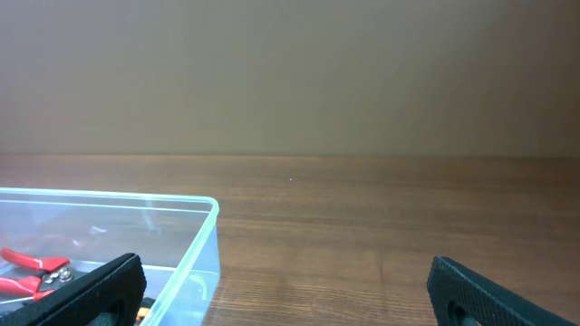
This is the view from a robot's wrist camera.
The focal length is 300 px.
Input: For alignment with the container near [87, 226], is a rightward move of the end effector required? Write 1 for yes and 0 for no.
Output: 0
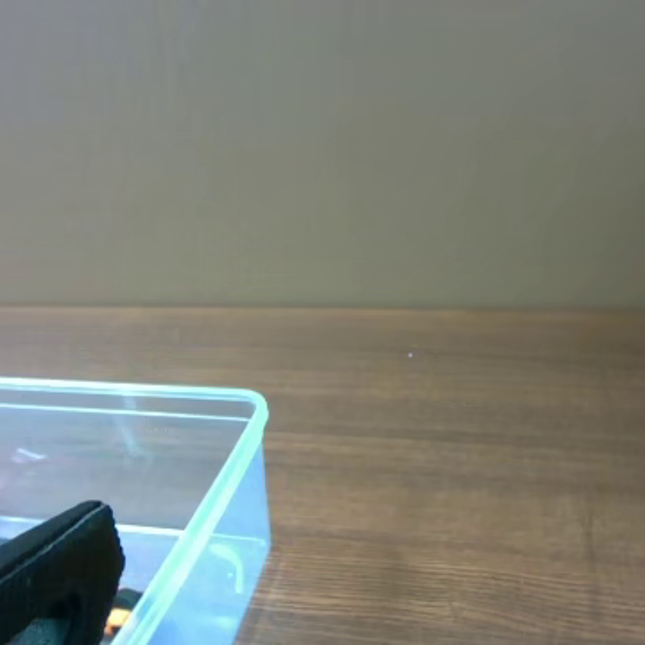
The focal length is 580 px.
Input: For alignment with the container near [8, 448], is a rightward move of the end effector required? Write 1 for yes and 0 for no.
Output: 0
